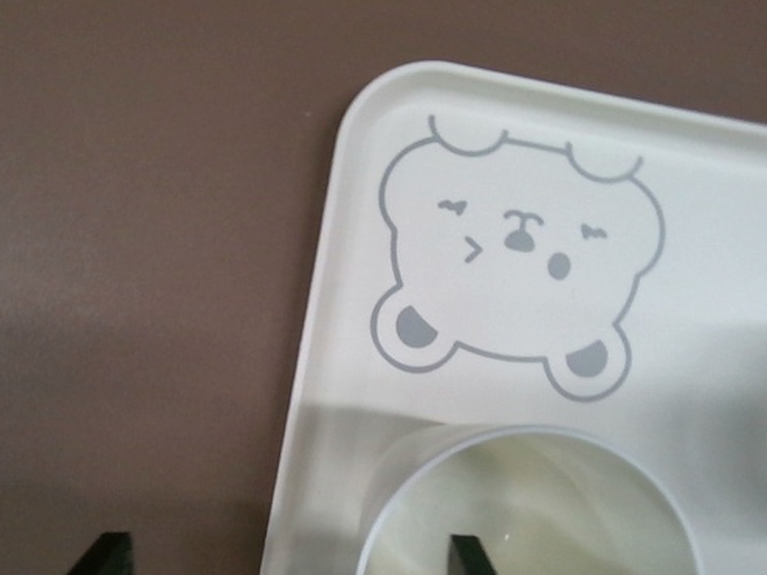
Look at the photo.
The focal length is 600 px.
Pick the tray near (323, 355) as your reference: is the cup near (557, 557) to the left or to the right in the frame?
right

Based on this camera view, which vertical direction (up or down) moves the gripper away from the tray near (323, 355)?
down

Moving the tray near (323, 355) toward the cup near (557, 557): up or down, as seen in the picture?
down

